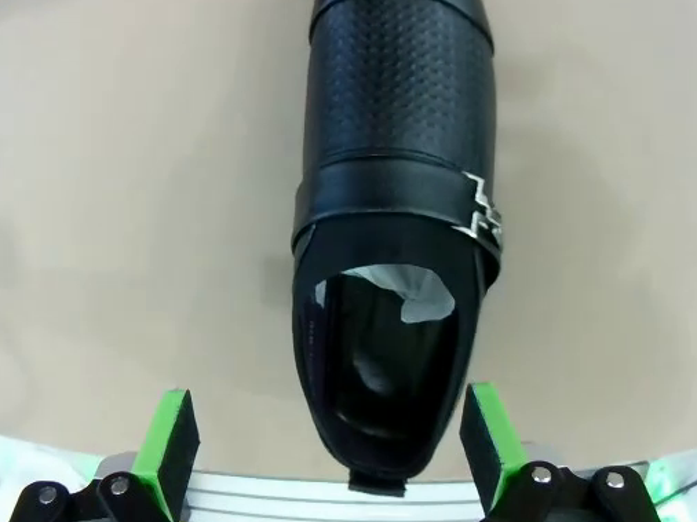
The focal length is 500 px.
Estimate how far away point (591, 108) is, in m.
0.224
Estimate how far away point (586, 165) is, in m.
0.233
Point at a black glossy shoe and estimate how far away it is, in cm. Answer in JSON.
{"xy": [397, 238], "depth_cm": 16.7}
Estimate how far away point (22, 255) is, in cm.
29.8
